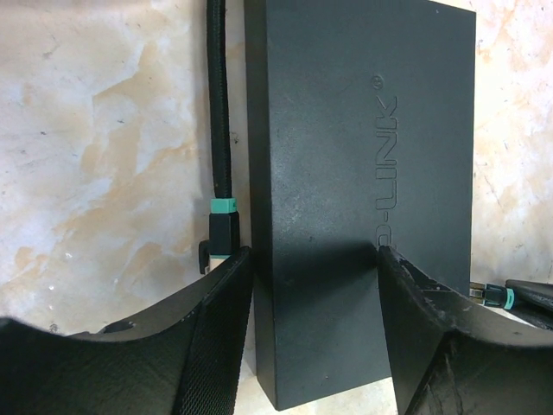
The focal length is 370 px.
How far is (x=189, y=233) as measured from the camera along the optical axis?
14.7 cm

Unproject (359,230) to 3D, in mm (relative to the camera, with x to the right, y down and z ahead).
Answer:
(32, 9, 143)

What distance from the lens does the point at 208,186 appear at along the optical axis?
0.487 ft

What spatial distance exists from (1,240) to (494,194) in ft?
0.747

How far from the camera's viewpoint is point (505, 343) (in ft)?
0.154

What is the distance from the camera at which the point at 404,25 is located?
14.4cm

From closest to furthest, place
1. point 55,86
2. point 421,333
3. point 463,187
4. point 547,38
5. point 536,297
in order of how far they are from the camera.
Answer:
point 421,333 → point 55,86 → point 463,187 → point 536,297 → point 547,38

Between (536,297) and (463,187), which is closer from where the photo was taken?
(463,187)

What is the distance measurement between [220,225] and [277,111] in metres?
0.047

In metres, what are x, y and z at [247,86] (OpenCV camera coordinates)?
(-0.011, -0.046, 0.143)

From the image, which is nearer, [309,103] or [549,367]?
[549,367]

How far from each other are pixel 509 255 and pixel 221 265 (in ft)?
0.601

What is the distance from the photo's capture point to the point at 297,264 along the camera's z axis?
136 millimetres

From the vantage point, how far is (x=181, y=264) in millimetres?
147

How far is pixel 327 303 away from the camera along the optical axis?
141mm

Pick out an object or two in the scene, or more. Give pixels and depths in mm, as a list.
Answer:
- switch (358, 173): 141 mm

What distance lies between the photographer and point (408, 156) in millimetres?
149

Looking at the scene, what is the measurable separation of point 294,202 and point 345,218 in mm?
22
